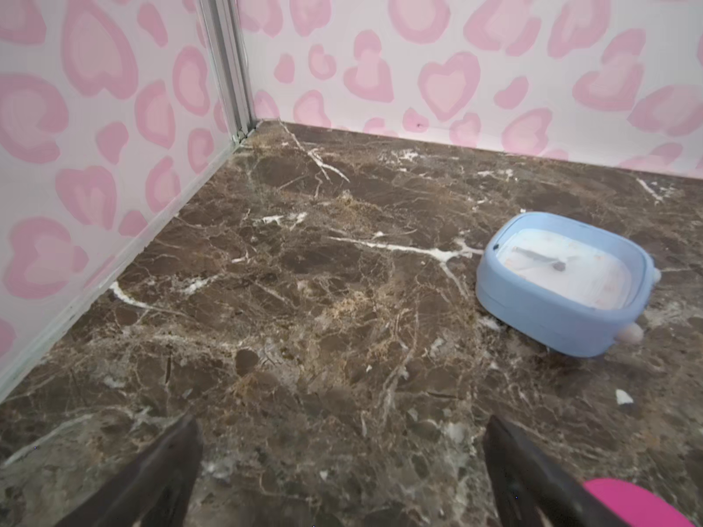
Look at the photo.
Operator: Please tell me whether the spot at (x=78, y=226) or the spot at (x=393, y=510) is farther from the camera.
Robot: The spot at (x=78, y=226) is the more distant one.
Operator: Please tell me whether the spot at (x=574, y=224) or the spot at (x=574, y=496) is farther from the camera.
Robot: The spot at (x=574, y=224) is the more distant one.
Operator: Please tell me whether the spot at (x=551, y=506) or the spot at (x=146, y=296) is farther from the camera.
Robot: The spot at (x=146, y=296) is the more distant one.
